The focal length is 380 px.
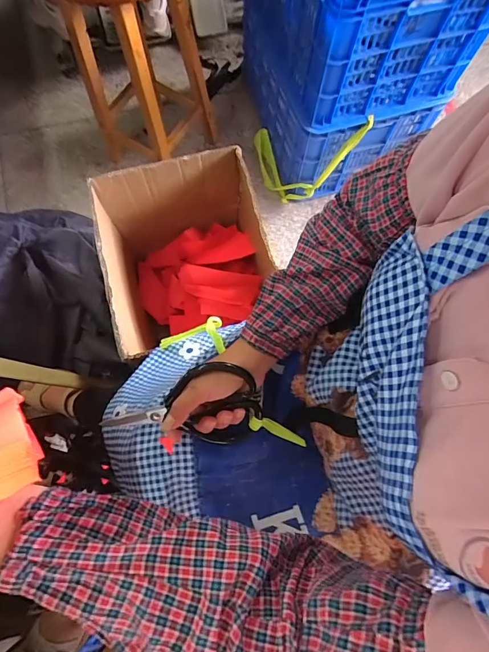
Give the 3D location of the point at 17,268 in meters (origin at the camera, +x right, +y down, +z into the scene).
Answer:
(-0.634, -0.162, 1.057)

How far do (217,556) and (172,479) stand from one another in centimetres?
19.3

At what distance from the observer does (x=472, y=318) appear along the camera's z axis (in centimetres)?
22.5

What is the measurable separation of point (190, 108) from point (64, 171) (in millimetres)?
460

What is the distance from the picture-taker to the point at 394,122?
3.171ft

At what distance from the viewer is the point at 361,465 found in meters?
0.399

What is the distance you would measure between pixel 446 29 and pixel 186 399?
88.7 centimetres

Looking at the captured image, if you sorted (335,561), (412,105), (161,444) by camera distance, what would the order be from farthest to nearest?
(412,105) > (161,444) > (335,561)

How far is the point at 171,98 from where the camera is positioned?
1.196 meters

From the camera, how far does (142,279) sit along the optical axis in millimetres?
1096

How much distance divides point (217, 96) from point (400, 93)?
60.6 cm

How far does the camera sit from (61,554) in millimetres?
247

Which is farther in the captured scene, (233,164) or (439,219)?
(233,164)

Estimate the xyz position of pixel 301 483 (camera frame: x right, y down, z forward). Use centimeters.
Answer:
(7.4, 20.3, 49.0)

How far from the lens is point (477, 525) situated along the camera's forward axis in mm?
191

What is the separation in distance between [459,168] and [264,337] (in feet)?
0.779

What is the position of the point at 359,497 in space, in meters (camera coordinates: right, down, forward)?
(0.127, 0.191, 0.420)

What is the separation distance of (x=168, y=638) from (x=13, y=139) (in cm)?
152.8

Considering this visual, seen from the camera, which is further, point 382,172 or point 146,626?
point 382,172

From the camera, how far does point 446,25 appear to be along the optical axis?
0.741 metres

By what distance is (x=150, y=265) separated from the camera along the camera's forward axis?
1069 mm

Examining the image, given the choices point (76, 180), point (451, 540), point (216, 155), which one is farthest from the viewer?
point (76, 180)

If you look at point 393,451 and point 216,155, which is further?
point 216,155
